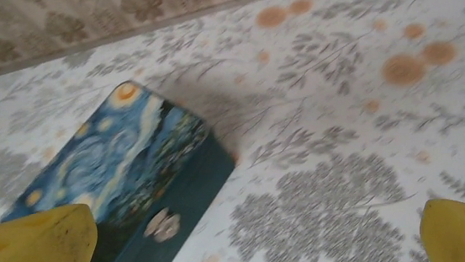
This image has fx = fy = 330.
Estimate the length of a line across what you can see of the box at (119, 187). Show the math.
True size: about 14.3 cm
Opposite edges: (68, 142), (183, 243)
Size in pixels = sqrt((183 - 68)^2 + (243 - 142)^2) = 153 px
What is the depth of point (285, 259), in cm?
27.1
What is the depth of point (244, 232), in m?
0.292
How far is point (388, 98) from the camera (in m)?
0.324
